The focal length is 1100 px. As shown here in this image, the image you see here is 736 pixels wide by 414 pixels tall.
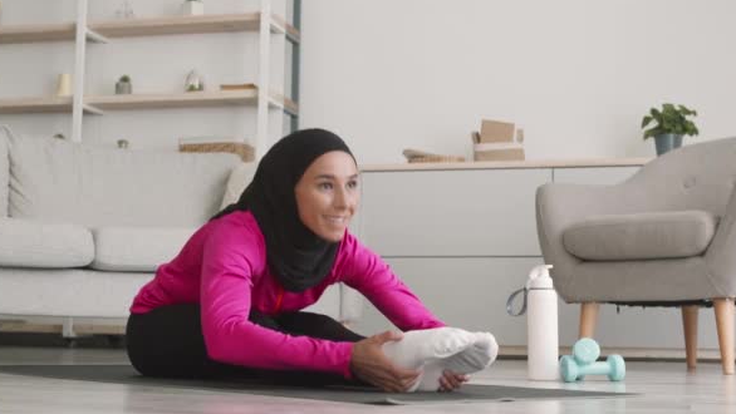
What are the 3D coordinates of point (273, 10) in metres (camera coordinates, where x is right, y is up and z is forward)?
(-0.50, 1.03, 5.78)

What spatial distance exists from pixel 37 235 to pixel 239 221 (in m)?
1.71

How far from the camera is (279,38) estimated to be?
5.67 m

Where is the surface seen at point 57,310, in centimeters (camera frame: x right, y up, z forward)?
(-105, -35, 372)

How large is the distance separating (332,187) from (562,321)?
2776 millimetres

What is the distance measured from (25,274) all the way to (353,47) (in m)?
2.51

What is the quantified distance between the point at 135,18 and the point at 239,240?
155 inches

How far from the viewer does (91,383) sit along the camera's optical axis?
2.35 metres

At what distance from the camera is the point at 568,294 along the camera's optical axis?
3775mm

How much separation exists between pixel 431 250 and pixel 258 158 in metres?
1.07

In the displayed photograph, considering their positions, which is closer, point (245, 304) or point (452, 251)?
point (245, 304)

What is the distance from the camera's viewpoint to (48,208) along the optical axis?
4.51 metres

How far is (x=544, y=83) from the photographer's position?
5.41m

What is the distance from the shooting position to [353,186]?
7.14 feet

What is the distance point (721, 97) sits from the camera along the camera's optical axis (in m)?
5.17

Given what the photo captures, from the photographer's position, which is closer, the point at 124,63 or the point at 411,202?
the point at 411,202

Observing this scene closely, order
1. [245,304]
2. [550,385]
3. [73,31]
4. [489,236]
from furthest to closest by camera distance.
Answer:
[73,31]
[489,236]
[550,385]
[245,304]

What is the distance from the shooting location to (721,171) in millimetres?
3930

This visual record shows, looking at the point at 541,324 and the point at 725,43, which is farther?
the point at 725,43

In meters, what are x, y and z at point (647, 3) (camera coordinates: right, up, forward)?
(1.35, 0.99, 5.33)

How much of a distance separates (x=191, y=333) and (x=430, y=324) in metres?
0.51

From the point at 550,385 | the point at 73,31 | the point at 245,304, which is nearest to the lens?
the point at 245,304

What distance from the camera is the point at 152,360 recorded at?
97.9 inches
